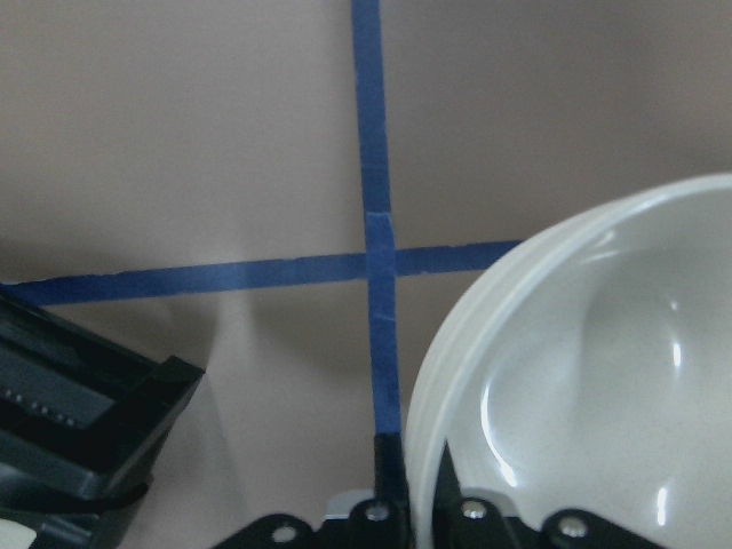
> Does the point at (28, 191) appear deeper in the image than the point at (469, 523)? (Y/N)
Y.
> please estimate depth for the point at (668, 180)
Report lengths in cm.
Approximately 20.3 centimetres.
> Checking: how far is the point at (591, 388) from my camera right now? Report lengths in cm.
Approximately 18.2 centimetres.
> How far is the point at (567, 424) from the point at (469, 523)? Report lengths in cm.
Approximately 8.8 centimetres.
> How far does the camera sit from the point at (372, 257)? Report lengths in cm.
Approximately 20.0 centimetres.
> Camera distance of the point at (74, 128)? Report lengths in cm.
Approximately 18.9 centimetres.
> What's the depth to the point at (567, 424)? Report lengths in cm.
Approximately 18.3 centimetres.
